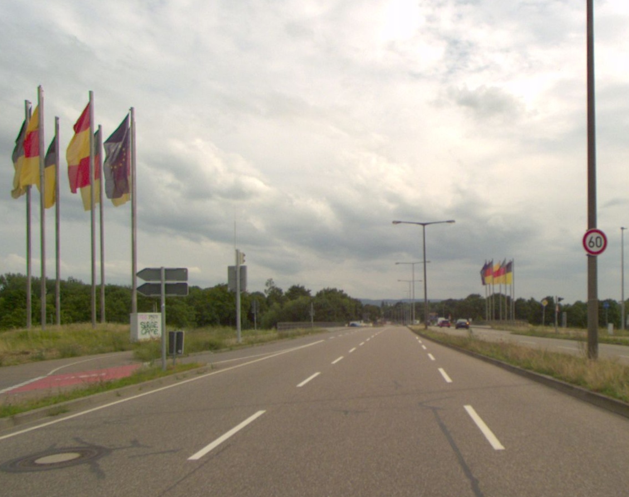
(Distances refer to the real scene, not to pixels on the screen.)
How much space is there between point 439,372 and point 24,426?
28.1ft

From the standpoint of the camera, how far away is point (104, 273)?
44941 millimetres

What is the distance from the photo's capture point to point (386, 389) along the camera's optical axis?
439 inches

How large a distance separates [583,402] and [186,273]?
40.0 feet

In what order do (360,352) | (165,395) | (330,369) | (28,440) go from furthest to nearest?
(360,352) → (330,369) → (165,395) → (28,440)

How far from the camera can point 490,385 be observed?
388 inches

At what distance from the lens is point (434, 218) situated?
149ft

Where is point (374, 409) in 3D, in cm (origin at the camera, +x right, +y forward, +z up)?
(111, 883, -290)

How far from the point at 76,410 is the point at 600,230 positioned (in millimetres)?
11323

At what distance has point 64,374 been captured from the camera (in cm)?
2171

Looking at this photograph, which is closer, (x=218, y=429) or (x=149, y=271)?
(x=218, y=429)

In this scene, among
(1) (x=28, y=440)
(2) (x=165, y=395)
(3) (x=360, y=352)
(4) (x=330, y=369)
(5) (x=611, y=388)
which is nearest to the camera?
(5) (x=611, y=388)

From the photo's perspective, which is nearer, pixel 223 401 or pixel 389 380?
pixel 223 401

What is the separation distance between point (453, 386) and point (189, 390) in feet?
21.6

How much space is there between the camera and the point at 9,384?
62.2ft

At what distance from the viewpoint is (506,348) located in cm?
1454

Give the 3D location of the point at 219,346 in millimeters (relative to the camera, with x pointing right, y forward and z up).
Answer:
(-5133, 29610, -5650)

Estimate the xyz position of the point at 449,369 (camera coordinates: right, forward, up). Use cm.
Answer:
(362, 1275, -319)

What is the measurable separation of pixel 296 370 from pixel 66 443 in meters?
9.18

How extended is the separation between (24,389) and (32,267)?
33017 mm

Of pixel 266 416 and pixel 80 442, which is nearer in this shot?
pixel 80 442

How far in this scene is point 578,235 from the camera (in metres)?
10.5

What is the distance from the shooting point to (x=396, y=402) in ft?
30.9
